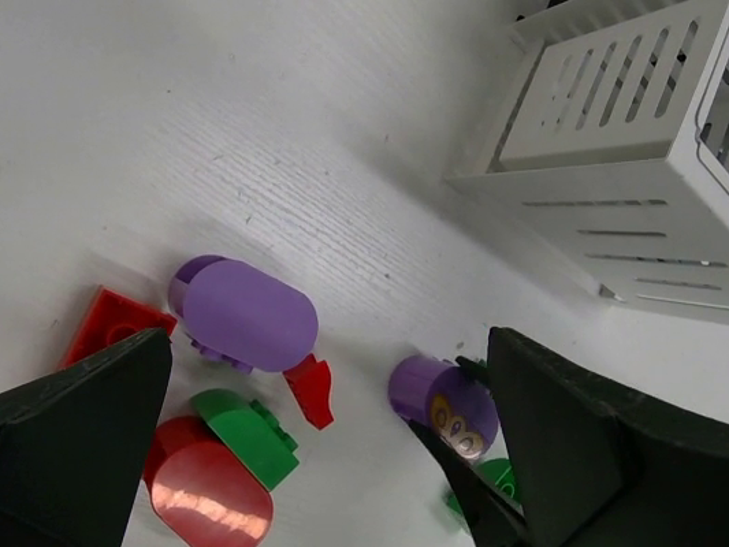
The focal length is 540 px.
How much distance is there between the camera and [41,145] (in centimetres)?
20.6

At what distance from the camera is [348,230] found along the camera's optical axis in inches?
11.07

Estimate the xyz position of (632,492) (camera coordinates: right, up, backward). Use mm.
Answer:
(38, -31, -76)

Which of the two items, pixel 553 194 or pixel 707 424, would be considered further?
pixel 553 194

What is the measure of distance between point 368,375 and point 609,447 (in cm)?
22.0

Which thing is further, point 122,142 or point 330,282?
point 330,282

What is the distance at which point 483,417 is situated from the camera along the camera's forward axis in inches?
11.14

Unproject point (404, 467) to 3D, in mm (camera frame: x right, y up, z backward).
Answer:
(23, -115, -317)

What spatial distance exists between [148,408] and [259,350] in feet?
0.310

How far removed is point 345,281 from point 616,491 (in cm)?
21.0

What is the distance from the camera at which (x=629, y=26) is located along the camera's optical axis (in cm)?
26.0

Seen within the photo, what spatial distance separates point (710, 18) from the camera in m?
0.216

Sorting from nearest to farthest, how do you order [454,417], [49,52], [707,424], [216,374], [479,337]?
[707,424]
[49,52]
[216,374]
[454,417]
[479,337]

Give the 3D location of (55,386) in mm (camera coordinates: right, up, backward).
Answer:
(-58, -21, -98)

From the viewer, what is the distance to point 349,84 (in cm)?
27.3

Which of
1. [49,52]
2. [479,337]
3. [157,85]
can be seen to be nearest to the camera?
[49,52]

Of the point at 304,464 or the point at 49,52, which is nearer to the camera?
the point at 49,52

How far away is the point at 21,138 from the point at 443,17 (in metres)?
0.221

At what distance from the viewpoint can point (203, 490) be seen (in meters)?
0.221

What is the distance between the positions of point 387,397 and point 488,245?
0.112 metres

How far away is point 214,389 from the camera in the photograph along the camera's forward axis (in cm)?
25.2

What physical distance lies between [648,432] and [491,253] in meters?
0.265

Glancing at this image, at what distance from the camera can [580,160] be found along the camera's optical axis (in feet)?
0.827
